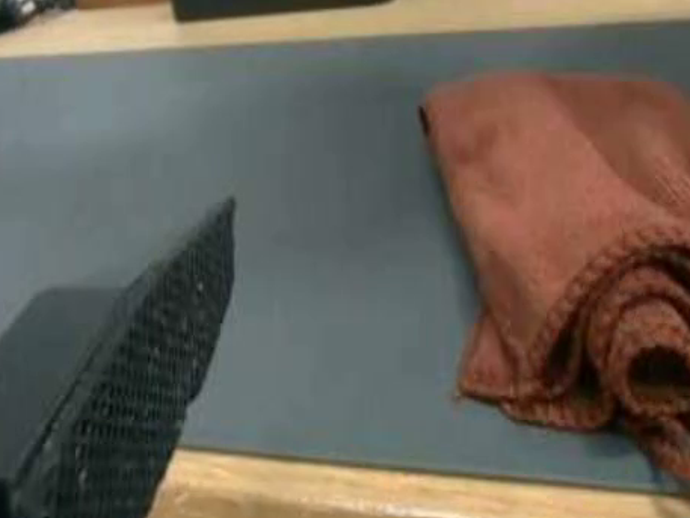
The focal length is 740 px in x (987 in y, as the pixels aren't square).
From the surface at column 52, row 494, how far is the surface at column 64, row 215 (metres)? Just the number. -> 0.316
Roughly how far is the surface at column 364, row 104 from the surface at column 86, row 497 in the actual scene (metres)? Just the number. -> 0.375
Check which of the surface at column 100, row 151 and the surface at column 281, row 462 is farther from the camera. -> surface at column 100, row 151
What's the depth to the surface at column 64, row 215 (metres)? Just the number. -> 0.377
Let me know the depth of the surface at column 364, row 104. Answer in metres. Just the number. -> 0.448
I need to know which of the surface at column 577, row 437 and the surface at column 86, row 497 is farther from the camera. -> surface at column 577, row 437
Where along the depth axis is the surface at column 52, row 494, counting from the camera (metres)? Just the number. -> 0.079
